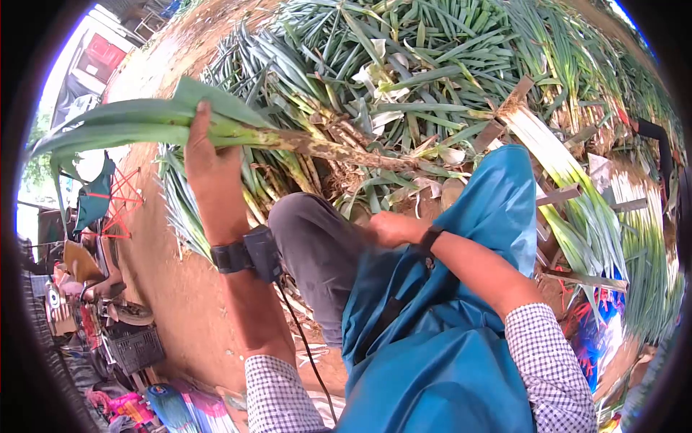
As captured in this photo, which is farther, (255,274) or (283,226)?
(283,226)

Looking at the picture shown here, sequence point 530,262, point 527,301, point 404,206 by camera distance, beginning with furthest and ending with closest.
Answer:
point 404,206 → point 530,262 → point 527,301

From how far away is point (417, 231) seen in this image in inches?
15.57

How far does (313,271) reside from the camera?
38.6 centimetres

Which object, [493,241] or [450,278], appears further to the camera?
[450,278]

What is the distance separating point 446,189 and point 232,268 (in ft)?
2.341

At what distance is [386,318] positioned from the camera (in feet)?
1.308

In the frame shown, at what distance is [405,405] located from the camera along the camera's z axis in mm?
175

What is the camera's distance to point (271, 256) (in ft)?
0.829

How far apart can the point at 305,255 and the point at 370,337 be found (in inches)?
7.99

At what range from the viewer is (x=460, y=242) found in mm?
343

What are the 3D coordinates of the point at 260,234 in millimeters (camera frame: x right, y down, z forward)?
(-109, 12, 236)

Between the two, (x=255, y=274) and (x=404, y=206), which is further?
(x=404, y=206)

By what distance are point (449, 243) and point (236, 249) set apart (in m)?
0.323

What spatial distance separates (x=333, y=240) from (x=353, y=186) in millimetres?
426

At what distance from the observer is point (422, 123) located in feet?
2.609

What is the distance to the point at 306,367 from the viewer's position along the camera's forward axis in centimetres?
83.1

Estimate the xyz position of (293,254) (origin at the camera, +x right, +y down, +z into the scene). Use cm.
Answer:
(-11.4, 5.5, 38.7)

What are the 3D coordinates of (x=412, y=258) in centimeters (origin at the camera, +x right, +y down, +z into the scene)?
(11.8, 7.5, 45.9)

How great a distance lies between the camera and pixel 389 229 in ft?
1.402

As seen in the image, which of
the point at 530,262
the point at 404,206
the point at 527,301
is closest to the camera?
the point at 527,301

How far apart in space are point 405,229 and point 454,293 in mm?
164

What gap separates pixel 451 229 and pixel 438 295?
134 millimetres
